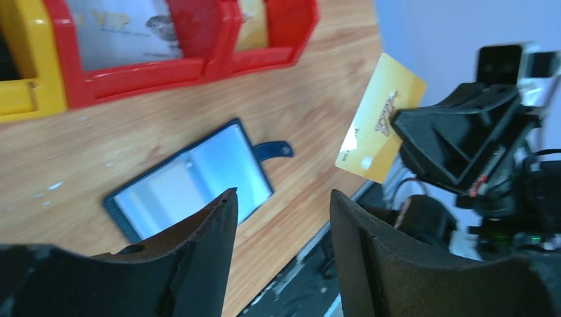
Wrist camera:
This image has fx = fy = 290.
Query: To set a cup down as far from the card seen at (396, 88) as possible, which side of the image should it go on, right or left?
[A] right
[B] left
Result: [B] left
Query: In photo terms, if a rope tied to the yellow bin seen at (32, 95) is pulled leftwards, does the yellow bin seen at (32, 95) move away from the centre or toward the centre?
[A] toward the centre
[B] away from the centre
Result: [B] away from the centre
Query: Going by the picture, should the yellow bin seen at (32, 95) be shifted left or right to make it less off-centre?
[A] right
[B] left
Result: [A] right
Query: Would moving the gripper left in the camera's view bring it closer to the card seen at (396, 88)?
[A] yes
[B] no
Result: [B] no
